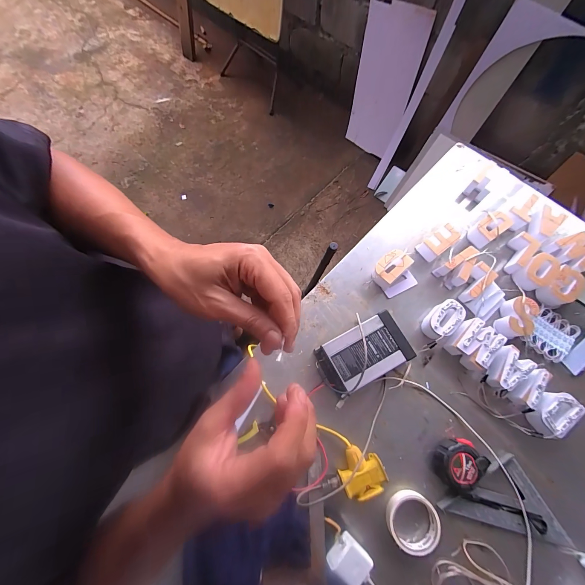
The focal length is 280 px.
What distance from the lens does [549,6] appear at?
95.6cm

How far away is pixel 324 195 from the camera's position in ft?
5.402

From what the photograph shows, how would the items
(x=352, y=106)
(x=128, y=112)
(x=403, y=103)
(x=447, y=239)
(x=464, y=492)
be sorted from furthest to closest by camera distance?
1. (x=128, y=112)
2. (x=352, y=106)
3. (x=403, y=103)
4. (x=447, y=239)
5. (x=464, y=492)

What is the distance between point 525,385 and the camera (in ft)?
1.857

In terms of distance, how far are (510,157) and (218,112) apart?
1.729 metres

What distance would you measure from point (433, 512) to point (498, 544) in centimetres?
13.2

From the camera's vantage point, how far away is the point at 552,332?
2.060 feet

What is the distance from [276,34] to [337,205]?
0.903 meters

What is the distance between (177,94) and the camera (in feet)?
6.329

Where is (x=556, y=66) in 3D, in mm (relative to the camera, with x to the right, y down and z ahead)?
(991, -850, 1041)

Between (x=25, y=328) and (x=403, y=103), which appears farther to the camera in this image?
(x=403, y=103)

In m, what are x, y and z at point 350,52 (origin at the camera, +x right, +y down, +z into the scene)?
(0.330, -1.374, 1.584)

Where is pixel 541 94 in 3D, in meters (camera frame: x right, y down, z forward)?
(1.013, -0.805, 1.129)

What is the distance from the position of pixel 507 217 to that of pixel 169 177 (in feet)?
5.577

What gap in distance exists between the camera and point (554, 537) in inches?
20.49

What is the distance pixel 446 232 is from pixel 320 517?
656 millimetres

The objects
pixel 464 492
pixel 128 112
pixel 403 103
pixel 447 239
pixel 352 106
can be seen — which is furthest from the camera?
pixel 128 112

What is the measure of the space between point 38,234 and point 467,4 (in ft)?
5.554

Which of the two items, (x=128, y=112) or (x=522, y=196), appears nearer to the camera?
(x=522, y=196)

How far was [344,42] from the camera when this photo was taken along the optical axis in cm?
156.2

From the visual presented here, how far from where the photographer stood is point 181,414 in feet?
1.001

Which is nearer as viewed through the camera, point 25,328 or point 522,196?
point 25,328

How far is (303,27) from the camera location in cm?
164.6
